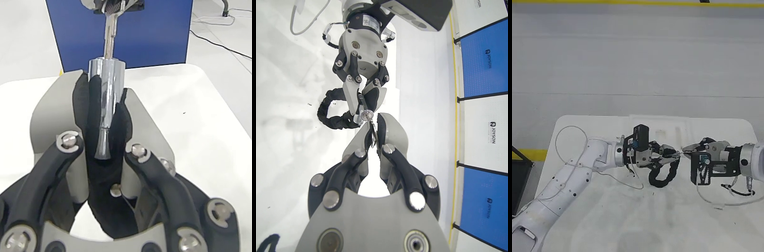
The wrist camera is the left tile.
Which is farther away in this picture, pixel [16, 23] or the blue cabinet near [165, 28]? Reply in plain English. Of the pair pixel [16, 23] and the blue cabinet near [165, 28], the one farther out is pixel [16, 23].
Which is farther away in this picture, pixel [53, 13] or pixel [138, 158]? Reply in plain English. Of the pair pixel [53, 13] and pixel [138, 158], the one farther out is pixel [53, 13].
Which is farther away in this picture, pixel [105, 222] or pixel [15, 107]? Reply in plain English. Of the pair pixel [105, 222] and pixel [15, 107], the one farther out is pixel [15, 107].
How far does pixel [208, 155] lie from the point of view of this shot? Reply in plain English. Pixel [208, 155] has a depth from the camera of 436 mm.
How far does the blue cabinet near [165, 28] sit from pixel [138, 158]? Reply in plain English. Between pixel [138, 158] and the blue cabinet near [165, 28], the distance is 627 mm.
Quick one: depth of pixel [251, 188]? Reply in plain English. The z-distance from the camera to pixel [251, 188] is 388 mm.
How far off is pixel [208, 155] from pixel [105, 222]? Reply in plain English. Going straight from pixel [105, 222] to pixel [208, 155] covers 356 mm.
